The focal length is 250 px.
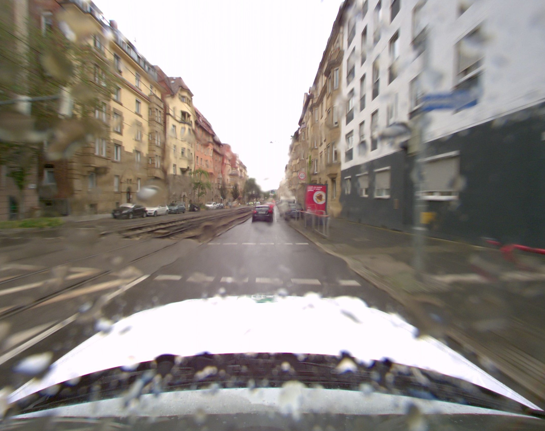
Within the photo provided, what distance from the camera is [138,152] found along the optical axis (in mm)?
30479

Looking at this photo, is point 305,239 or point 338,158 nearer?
point 305,239

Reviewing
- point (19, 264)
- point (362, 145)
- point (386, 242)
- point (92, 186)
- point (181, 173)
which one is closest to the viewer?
point (19, 264)

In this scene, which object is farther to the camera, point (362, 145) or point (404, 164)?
point (362, 145)

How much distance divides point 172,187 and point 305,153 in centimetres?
2418

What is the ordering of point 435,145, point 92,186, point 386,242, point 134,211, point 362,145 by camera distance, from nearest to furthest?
point 386,242
point 435,145
point 362,145
point 134,211
point 92,186

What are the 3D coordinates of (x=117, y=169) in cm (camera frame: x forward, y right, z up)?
(2594, -1720, 496)

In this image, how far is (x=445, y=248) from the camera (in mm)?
7093

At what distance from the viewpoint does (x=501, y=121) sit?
649cm

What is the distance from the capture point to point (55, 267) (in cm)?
529

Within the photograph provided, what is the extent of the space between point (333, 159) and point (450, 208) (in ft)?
50.7

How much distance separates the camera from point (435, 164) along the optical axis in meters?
9.12

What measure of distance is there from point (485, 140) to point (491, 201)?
62.6 inches

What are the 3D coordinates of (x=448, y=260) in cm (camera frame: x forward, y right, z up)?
(585, 383, -95)

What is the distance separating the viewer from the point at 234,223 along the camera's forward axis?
17938 millimetres

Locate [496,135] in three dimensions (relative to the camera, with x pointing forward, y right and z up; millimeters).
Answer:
(6668, 5636, 2008)

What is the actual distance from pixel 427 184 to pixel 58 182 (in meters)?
26.5

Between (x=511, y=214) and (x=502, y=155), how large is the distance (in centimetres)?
144

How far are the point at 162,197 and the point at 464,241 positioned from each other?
40189 millimetres

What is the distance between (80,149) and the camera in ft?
67.5

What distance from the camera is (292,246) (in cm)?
869

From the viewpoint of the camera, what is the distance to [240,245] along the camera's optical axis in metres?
8.68

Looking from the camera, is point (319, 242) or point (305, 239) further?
point (305, 239)
